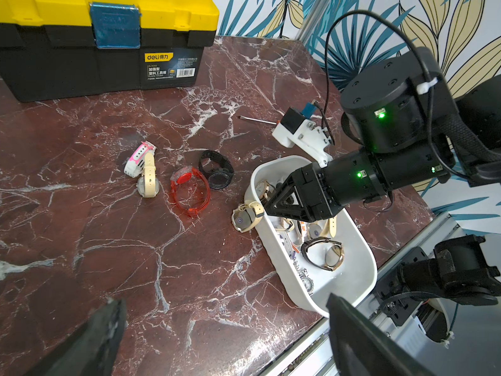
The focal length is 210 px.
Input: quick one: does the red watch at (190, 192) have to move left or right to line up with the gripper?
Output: right
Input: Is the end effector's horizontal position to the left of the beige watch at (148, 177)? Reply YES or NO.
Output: NO
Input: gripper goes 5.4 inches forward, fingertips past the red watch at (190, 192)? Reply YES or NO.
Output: NO
